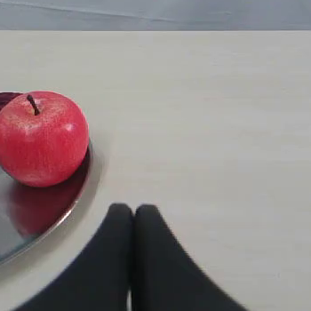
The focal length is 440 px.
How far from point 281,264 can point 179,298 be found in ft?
0.905

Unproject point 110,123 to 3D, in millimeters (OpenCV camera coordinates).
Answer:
(-48, -35, 469)

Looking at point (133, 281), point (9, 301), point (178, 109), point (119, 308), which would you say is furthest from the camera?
point (178, 109)

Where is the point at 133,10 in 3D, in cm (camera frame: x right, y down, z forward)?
(-4.7, -31.8, 94.2)

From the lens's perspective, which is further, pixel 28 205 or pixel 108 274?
pixel 28 205

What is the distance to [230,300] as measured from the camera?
0.075 m

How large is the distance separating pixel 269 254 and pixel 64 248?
6.03 inches

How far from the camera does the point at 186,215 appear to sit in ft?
1.198

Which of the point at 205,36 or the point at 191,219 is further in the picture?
the point at 205,36

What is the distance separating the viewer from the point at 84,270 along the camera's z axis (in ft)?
0.266

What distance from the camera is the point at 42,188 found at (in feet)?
1.253

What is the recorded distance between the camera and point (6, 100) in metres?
0.439

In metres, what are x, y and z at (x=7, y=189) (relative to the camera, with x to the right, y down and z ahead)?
(-0.131, 0.030, 0.383)

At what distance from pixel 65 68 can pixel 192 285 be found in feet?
1.730

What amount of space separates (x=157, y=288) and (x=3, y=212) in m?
0.313

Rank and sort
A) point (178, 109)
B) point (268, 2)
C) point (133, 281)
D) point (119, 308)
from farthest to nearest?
point (268, 2), point (178, 109), point (133, 281), point (119, 308)

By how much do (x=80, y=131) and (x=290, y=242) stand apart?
189 mm

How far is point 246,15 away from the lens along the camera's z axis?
943 mm

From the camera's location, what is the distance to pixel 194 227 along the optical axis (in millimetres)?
355

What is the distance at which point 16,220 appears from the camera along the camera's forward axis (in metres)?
0.353

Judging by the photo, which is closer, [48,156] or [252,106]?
[48,156]

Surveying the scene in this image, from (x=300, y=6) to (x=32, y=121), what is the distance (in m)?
0.757

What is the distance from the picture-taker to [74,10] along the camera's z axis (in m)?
0.943
